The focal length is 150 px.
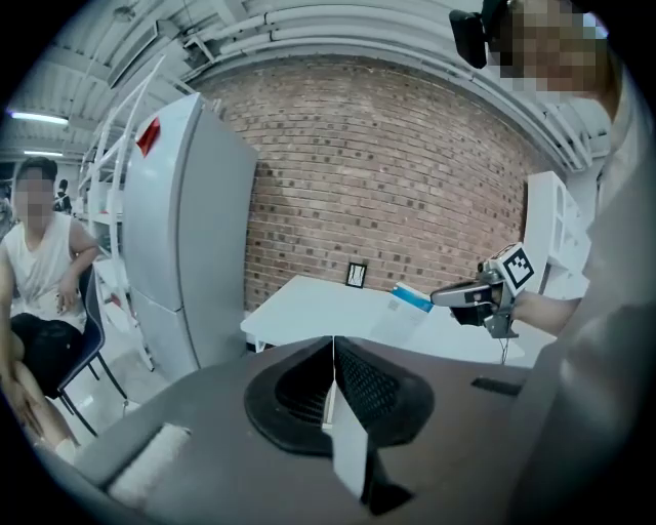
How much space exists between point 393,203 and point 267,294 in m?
1.060

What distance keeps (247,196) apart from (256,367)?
1.026m

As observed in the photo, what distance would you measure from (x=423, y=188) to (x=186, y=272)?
135.1cm

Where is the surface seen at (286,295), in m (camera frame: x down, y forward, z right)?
(0.168, 0.711, -0.212)

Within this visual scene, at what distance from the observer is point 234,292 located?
0.895 m

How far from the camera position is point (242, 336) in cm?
104.1

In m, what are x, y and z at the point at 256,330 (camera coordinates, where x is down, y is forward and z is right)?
(0.221, 0.436, -0.233)

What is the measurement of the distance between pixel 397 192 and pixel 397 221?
187 mm

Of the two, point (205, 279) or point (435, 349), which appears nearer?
point (435, 349)

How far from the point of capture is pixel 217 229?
2.189ft

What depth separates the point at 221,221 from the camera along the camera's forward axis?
0.686m

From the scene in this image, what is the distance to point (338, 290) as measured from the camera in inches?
34.94

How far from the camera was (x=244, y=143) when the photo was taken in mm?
668

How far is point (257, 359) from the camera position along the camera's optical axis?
70 millimetres

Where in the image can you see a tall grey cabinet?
(179, 237)

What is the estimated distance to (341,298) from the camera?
787 millimetres

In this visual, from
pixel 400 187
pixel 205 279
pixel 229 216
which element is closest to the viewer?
pixel 205 279

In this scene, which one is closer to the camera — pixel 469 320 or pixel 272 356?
pixel 272 356
